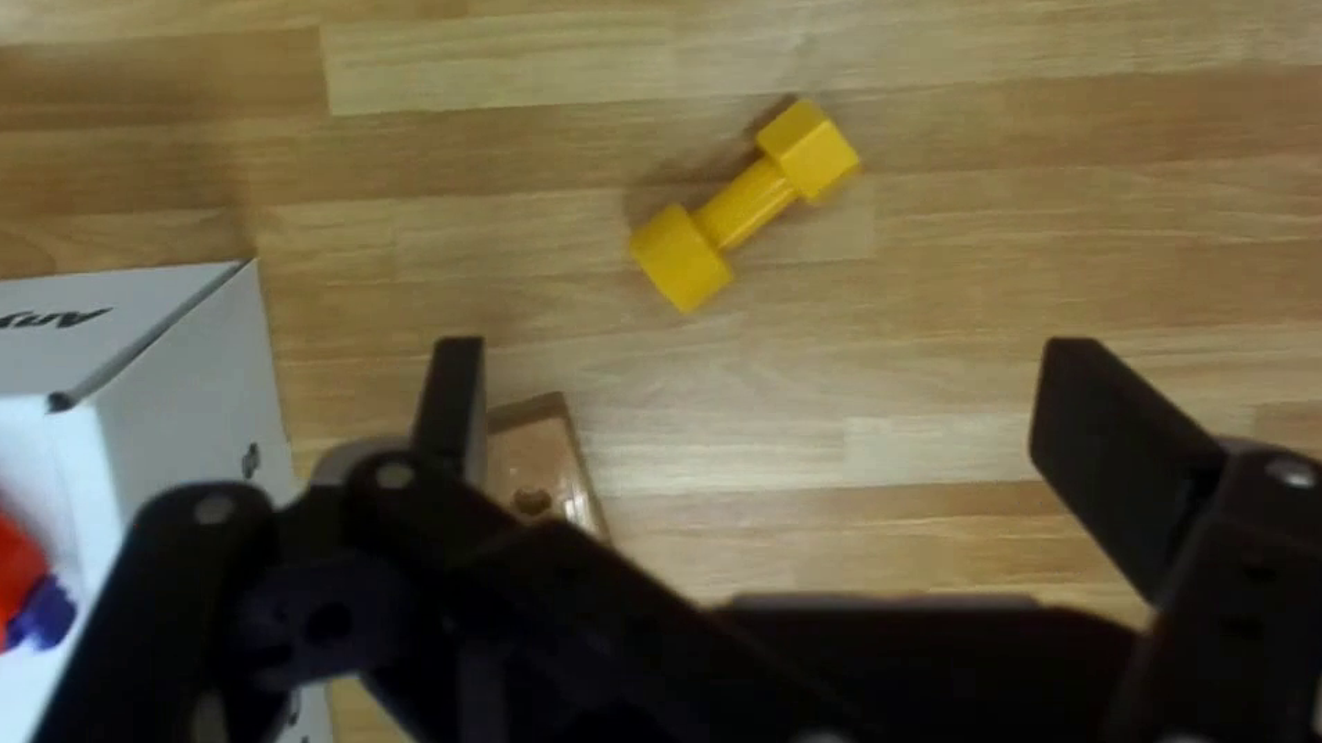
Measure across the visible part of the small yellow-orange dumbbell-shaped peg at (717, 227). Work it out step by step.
Actual size: about 6.8 cm
Edge pixels: (653, 280), (837, 130)
Size in pixels = sqrt((837 - 653)^2 + (280 - 130)^2) = 237 px
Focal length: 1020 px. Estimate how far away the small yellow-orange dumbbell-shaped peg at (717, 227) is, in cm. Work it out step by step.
Distance from the camera = focal length * actual size / size in pixels = 1020 * 6.8 / 237 = 29.3 cm
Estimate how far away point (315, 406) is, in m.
0.343
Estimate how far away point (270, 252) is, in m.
0.329
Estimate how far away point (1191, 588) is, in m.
0.089
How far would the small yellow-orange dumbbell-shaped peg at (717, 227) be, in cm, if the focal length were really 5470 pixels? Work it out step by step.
Distance from the camera = focal length * actual size / size in pixels = 5470 * 6.8 / 237 = 156.9 cm
